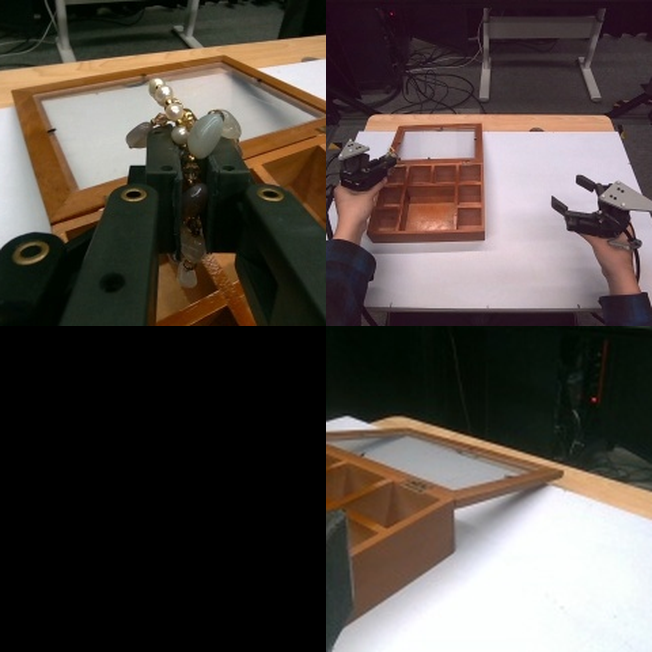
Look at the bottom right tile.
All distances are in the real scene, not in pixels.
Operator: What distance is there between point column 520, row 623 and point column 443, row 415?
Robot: roughly 1.47 m
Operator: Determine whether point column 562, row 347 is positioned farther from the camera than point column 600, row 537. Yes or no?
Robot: yes
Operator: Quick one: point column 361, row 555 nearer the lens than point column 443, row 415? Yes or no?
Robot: yes
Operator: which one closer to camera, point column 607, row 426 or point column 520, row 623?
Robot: point column 520, row 623
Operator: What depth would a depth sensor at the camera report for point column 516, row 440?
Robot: roughly 1.75 m
